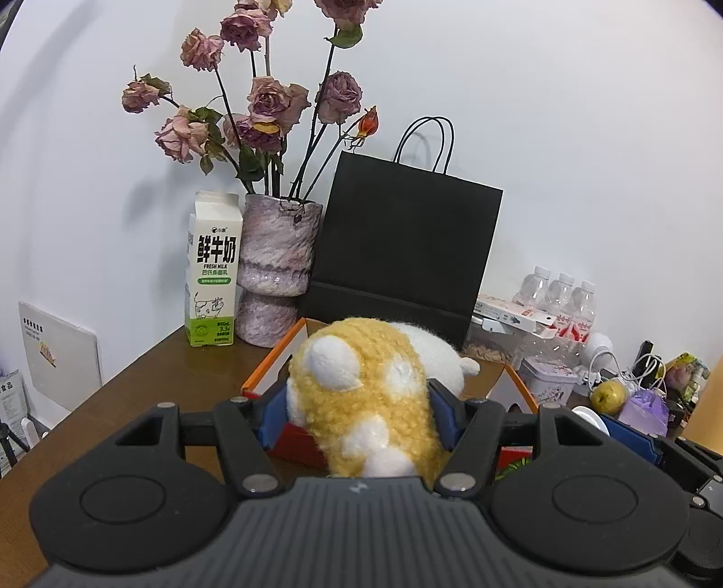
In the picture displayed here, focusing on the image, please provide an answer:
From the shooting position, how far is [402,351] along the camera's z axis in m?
0.132

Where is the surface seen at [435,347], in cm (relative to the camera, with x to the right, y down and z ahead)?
(4.0, 2.4, 17.4)

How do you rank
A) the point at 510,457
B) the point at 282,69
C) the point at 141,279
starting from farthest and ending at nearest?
1. the point at 141,279
2. the point at 282,69
3. the point at 510,457

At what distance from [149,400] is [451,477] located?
1.262 ft

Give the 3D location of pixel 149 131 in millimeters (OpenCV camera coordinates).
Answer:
(-444, -361, 545)

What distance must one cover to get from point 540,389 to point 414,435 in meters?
0.502

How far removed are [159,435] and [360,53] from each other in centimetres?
65.5

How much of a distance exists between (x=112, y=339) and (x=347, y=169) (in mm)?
696

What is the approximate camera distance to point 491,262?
0.597 meters

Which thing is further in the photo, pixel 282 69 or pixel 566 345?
pixel 566 345

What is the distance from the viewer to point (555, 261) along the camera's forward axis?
58.8 cm

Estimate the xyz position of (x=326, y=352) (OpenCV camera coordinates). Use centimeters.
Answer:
(-1.2, 1.8, 12.0)

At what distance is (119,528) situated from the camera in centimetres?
3.7

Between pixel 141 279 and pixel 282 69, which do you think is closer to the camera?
pixel 282 69

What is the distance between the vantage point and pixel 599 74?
1.531 ft

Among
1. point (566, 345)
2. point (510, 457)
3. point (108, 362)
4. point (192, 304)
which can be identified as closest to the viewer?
point (510, 457)

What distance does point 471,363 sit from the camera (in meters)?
0.192

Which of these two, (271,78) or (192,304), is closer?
(271,78)

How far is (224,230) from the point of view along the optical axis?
449 millimetres

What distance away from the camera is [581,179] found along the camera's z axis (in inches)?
21.29

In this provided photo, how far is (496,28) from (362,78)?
1.010 ft

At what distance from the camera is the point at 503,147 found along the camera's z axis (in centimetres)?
53.8
